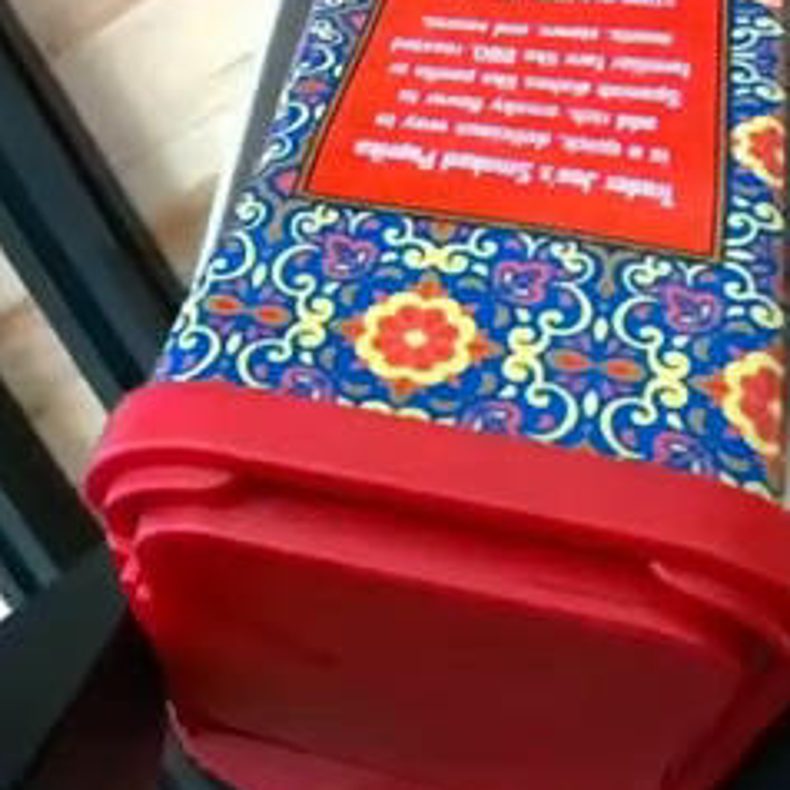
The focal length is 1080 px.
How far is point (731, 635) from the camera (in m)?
0.06
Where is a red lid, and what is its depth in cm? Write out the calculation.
Location: (492, 629)
Endpoints: (122, 580), (785, 705)
Apparent size = sqrt((785 - 122)**2 + (705 - 580)**2) = 675 px
Actual size ~ 4.4 cm
Depth = focal length * actual size / apparent size = 1080 * 4.4 / 675 = 7.0 cm
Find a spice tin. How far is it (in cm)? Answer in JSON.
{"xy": [446, 496], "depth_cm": 6.3}
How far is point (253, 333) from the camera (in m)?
0.07
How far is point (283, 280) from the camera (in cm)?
7.5
